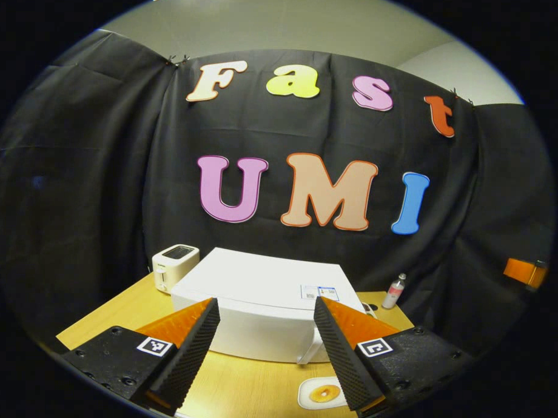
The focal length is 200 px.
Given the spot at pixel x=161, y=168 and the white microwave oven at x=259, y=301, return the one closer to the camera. the white microwave oven at x=259, y=301
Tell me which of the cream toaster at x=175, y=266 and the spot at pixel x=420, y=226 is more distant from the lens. the spot at pixel x=420, y=226
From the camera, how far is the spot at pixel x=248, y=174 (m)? 0.781 meters
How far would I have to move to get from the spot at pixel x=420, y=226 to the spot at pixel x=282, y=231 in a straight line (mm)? 663 millimeters
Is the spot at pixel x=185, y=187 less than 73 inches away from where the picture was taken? yes
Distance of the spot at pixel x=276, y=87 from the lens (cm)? 73.3 centimeters
